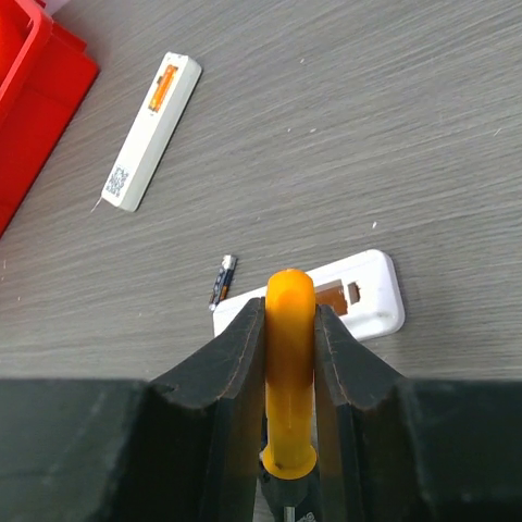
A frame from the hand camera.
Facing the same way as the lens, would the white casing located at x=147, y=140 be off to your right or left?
left

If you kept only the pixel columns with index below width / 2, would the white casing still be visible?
yes

